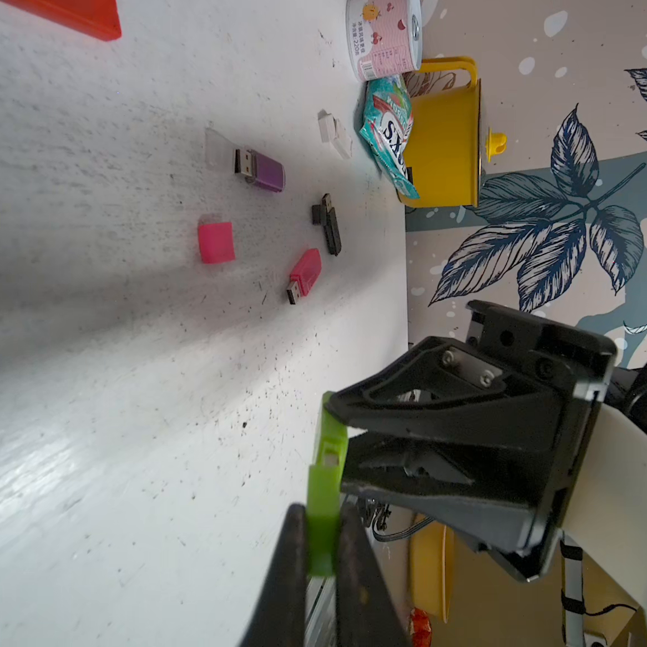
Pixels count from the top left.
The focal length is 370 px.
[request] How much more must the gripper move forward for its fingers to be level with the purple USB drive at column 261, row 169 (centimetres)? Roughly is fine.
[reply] 17 centimetres.
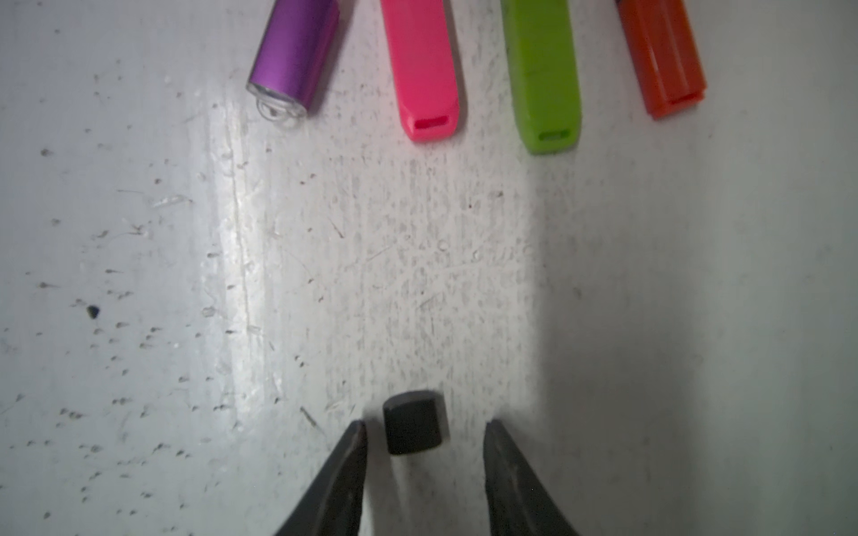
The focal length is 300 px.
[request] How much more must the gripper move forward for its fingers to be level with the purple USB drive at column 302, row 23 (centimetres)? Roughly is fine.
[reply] 4 centimetres.
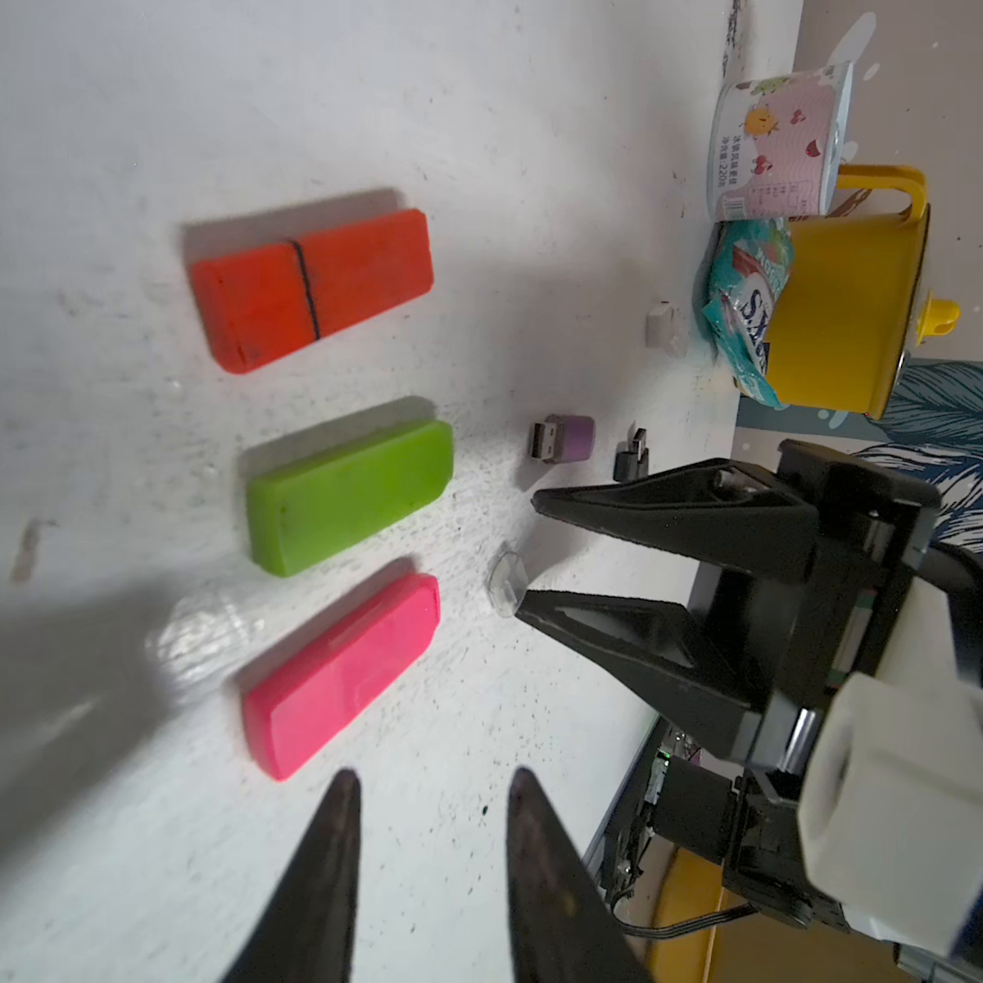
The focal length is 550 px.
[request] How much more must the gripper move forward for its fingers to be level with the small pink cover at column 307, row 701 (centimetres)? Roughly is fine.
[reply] 2 centimetres.
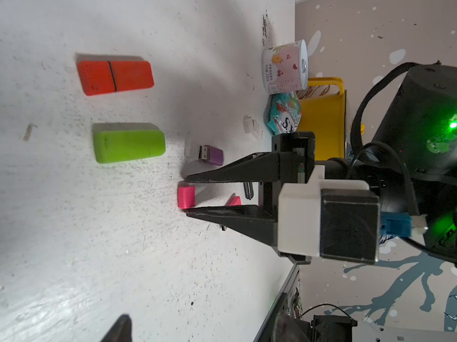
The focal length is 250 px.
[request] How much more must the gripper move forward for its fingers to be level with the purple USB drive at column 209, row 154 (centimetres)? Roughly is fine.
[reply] 18 centimetres.
